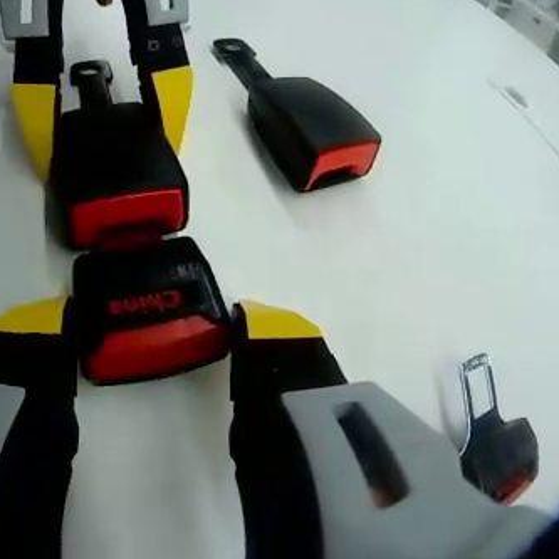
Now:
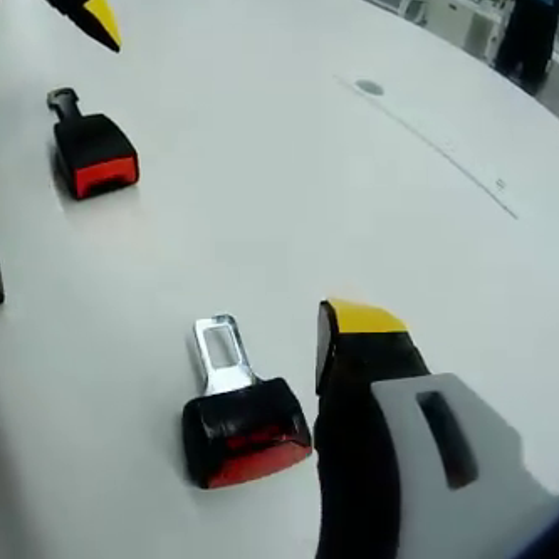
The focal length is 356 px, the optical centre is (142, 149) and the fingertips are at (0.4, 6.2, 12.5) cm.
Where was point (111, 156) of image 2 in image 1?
[356, 140]
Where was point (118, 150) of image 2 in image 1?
[360, 131]
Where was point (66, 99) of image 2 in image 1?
[240, 53]
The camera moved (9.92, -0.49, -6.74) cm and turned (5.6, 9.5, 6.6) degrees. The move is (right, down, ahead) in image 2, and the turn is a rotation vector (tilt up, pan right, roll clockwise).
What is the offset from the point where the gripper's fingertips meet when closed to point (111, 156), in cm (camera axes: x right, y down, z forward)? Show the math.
Match in image 1: (356, 140)
Lens distortion: too large to triangulate
Estimated depth ≈ 23.7 cm
Right of the camera = (x - centre x) × depth / focal length = (111 - 142) × 23.7 / 356 = -2.1 cm
Down from the camera = (y - centre y) × depth / focal length = (156 - 149) × 23.7 / 356 = 0.5 cm
From the fingertips = (right, down, depth) - fingertips = (-2.1, 0.5, 23.7) - (0.4, 6.2, 12.5) = (-2.5, -5.7, 11.2) cm
Between the fingers? no
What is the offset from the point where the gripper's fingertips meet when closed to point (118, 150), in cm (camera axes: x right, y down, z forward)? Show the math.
Match in image 1: (360, 131)
Lens distortion: too large to triangulate
Estimated depth ≈ 24.1 cm
Right of the camera = (x - centre x) × depth / focal length = (118 - 142) × 24.1 / 356 = -1.6 cm
Down from the camera = (y - centre y) × depth / focal length = (150 - 149) × 24.1 / 356 = 0.1 cm
From the fingertips = (right, down, depth) - fingertips = (-1.6, 0.1, 24.1) - (0.4, 6.2, 12.5) = (-2.0, -6.1, 11.6) cm
Between the fingers? no
